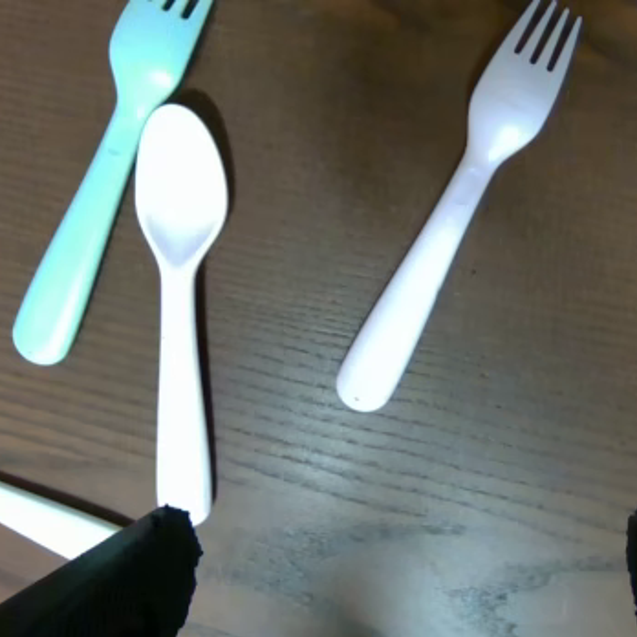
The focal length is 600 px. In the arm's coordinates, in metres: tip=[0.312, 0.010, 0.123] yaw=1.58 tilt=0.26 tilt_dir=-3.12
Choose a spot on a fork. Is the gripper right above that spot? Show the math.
Fork: at (520, 81)
Going straight down, the gripper lands at: (404, 354)
Error right in the image ≈ 0.037 m
Error up in the image ≈ 0.095 m
Image right, in the arm's axes = (cos(yaw), sin(yaw)) = (cos(1.58), sin(1.58)) = (-0.009, 1.000)
Image up, in the arm's axes = (-sin(yaw), cos(yaw)) = (-1.000, -0.009)
Move = error right × image right + error up × image up = 0.037 × (-0.009, 1.000) + 0.095 × (-1.000, -0.009) = (-0.095, 0.036) m
Goal = tip + move = (0.312, 0.010) + (-0.095, 0.036) = (0.217, 0.046) m
Distance to move = √((-0.095)² + 0.036²) = 0.102 m
Lined up (within 0.02 m)? 0.102 ≥ 0.02, so no
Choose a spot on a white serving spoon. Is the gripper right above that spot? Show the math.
White serving spoon: at (183, 200)
Going straight down, the gripper lands at: (404, 354)
Error right in the image ≈ -0.077 m
Error up in the image ≈ 0.056 m
Image right, in the arm's axes = (cos(yaw), sin(yaw)) = (cos(1.58), sin(1.58)) = (-0.009, 1.000)
Image up, in the arm's axes = (-sin(yaw), cos(yaw)) = (-1.000, -0.009)
Move = error right × image right + error up × image up = -0.077 × (-0.009, 1.000) + 0.056 × (-1.000, -0.009) = (-0.055, -0.078) m
Goal = tip + move = (0.312, 0.010) + (-0.055, -0.078) = (0.257, -0.068) m
Distance to move = √((-0.055)² + (-0.078)²) = 0.095 m
Lined up (within 0.02 m)? 0.095 ≥ 0.02, so no
